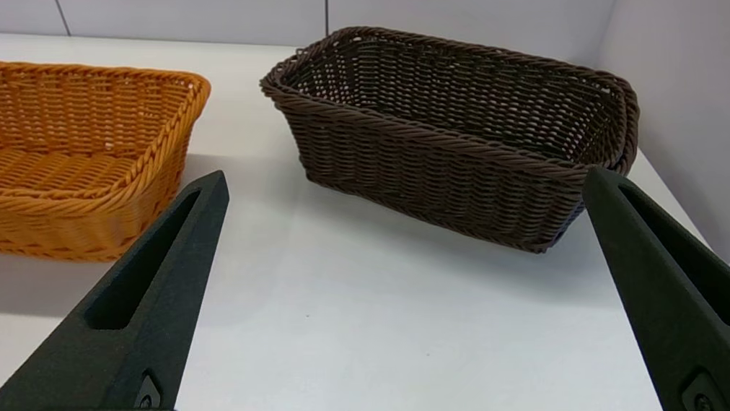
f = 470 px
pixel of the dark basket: (454, 149)
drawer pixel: not in this picture
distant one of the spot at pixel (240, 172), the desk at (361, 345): the spot at pixel (240, 172)
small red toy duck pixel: not in this picture
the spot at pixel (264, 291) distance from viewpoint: 36 cm
